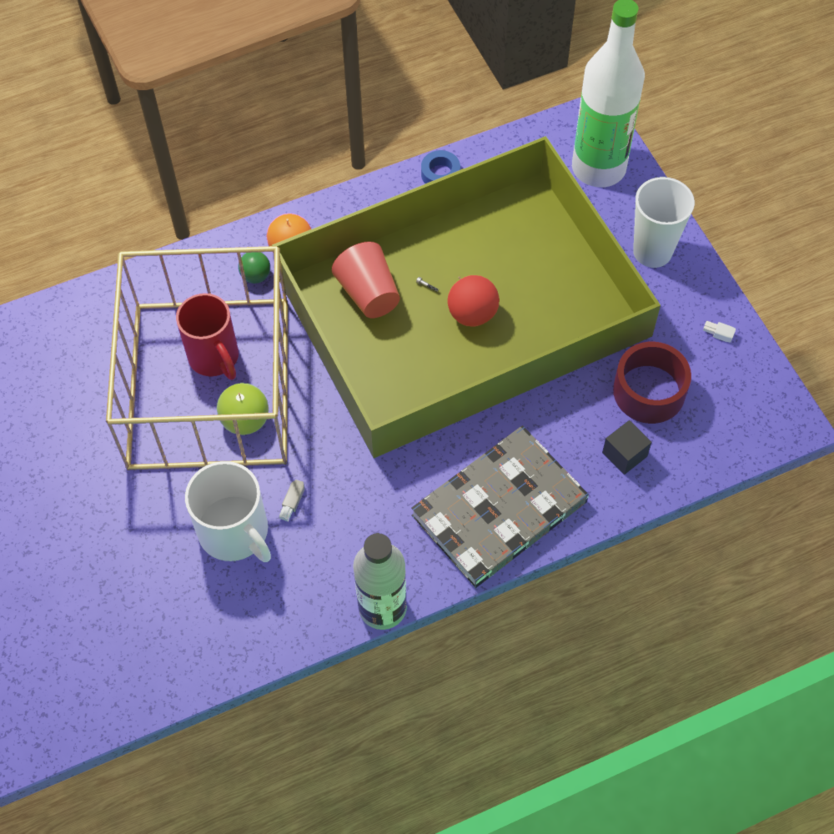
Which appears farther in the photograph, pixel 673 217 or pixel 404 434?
pixel 673 217

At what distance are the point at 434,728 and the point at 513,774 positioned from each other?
0.147 m

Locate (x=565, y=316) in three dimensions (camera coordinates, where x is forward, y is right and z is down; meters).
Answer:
(1.848, 0.194, -0.131)

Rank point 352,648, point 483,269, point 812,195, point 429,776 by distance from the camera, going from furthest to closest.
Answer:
point 812,195 > point 429,776 > point 483,269 > point 352,648

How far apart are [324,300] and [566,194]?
0.356m

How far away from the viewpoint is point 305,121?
9.510 ft

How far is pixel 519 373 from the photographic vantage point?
174.5cm

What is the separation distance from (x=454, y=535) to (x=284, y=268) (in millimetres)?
411

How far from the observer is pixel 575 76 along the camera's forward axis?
116.14 inches

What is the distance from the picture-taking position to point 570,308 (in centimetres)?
185.3

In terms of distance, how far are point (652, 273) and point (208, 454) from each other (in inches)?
24.85

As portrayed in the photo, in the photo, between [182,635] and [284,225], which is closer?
[182,635]

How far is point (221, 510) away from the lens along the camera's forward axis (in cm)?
171.9

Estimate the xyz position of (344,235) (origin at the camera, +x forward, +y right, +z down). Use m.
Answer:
(1.865, -0.096, -0.239)

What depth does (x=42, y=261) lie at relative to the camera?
274.0 centimetres

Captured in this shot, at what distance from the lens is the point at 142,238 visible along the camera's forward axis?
2764mm

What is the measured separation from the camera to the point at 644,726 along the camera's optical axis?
230.1 centimetres
